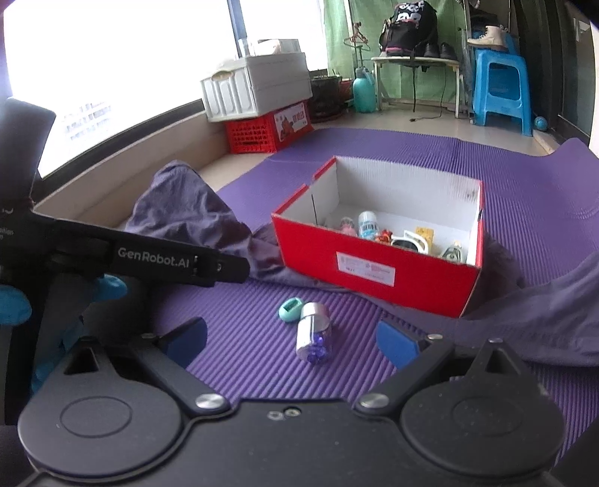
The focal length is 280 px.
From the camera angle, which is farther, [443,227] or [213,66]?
[213,66]

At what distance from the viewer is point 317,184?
462 mm

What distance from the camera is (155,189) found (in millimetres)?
498

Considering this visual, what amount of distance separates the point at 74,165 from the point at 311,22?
5.917 ft

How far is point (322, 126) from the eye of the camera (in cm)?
123.1

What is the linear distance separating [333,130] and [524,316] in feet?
3.46

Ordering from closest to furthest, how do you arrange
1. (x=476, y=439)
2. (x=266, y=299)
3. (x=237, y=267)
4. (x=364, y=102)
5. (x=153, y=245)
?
(x=476, y=439)
(x=153, y=245)
(x=237, y=267)
(x=266, y=299)
(x=364, y=102)

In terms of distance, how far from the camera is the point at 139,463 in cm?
3.4

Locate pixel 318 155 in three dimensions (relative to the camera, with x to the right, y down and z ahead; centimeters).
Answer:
(7.9, -33.0, 87.7)

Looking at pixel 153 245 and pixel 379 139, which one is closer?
pixel 153 245

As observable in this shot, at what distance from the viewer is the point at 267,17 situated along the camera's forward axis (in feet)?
3.83

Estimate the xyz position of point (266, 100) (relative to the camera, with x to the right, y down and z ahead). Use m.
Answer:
(-0.100, -0.560, 0.891)

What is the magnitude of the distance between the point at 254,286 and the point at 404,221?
29.5 cm

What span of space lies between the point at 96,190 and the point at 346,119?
1.18m

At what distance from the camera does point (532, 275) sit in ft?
1.13

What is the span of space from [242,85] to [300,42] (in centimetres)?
107.0

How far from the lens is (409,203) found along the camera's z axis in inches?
18.60

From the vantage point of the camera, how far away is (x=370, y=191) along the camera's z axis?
50.5 cm

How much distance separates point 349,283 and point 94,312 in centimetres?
37.0

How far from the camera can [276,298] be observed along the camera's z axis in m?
0.42

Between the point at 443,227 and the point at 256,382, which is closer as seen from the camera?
the point at 256,382

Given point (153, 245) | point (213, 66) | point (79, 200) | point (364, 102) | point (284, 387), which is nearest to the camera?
point (153, 245)

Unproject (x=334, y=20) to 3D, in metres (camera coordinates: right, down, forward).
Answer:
(0.266, -1.580, 1.360)
